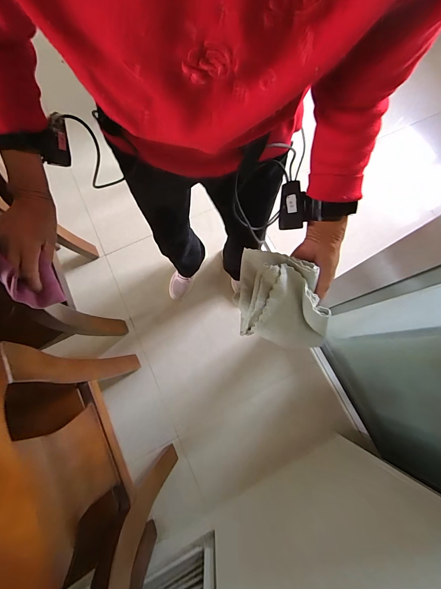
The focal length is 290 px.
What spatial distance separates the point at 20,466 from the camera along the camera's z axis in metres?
0.363

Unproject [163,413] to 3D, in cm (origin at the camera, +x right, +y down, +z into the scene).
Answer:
(-21.6, 43.8, 115.0)

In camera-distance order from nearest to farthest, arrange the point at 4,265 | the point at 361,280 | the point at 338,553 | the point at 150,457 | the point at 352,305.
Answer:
the point at 4,265 < the point at 361,280 < the point at 352,305 < the point at 338,553 < the point at 150,457

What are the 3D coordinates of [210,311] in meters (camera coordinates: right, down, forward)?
(-0.046, 0.065, 1.257)

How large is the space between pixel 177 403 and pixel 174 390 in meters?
0.048

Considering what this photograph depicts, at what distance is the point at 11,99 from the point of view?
1.070 ft

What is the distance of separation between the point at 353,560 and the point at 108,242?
51.20 inches

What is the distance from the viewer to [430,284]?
53.8cm

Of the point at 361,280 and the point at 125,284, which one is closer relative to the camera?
the point at 361,280

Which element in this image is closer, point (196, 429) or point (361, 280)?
point (361, 280)

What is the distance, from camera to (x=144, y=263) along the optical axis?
1.283 m

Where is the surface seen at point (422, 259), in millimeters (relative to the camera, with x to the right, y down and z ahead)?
(322, -58, 471)

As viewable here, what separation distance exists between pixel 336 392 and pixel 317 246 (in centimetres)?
91.4

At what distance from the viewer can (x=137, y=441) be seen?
1.091m

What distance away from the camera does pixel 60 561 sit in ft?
1.248

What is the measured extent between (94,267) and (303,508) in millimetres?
1127

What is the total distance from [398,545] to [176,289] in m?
0.962

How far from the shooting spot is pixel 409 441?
3.143ft

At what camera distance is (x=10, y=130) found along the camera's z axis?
1.107 ft

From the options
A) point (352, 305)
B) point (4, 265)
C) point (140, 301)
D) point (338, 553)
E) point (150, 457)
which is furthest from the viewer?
point (140, 301)

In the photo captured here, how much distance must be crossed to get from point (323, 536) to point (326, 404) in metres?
0.398

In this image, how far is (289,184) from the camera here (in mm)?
414

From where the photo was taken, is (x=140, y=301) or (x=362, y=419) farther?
(x=140, y=301)
